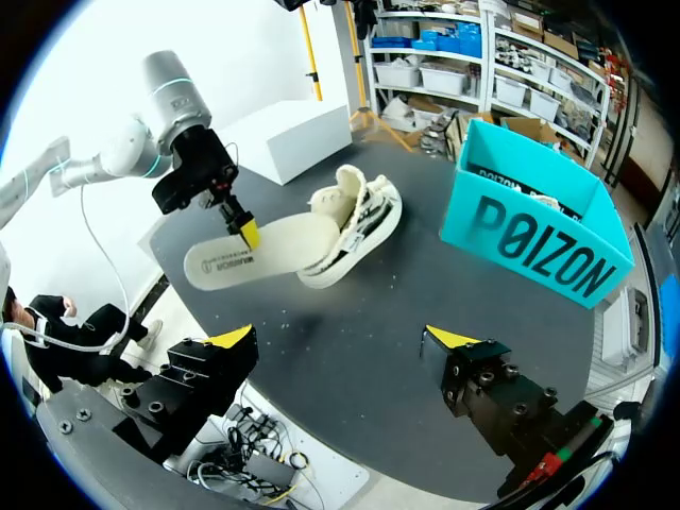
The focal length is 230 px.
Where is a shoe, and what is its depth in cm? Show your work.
Pixel: (367, 228)
Edges: (312, 197), (368, 253)
Apparent size = √((368 − 312)² + (253 − 197)²) = 79 px
True size ≈ 13.5 cm
Distance from the camera = focal length × true size / apparent size = 230 × 13.5 / 79 = 39.3 cm
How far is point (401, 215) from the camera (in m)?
0.445
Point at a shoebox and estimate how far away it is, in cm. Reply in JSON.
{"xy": [287, 137], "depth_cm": 50.2}
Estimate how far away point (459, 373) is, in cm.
7.0
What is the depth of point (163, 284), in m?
1.350
